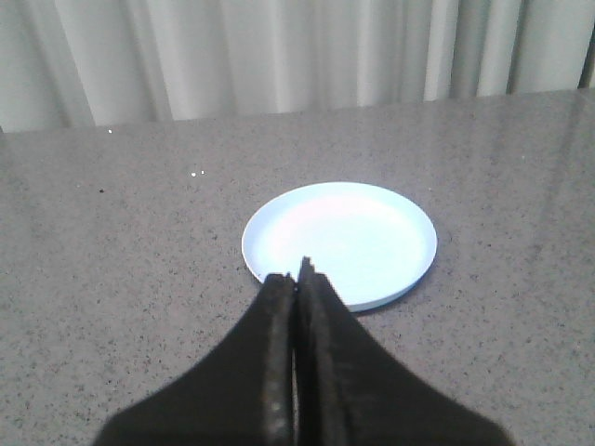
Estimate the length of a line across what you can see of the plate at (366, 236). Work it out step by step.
Actual span ≈ 18.2 cm
Edge pixels: (254, 213), (427, 268)
Apparent span = √((427 - 254)² + (268 - 213)²) = 182 px
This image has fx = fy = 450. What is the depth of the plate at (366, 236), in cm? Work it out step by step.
Depth = focal length · actual span / apparent span = 450 · 18.2 / 182 = 45.0 cm
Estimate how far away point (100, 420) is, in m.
0.321
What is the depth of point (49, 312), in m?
0.411
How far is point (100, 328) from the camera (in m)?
0.391
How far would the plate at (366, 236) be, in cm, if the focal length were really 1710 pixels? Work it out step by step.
Depth = focal length · actual span / apparent span = 1710 · 18.2 / 182 = 171.0 cm
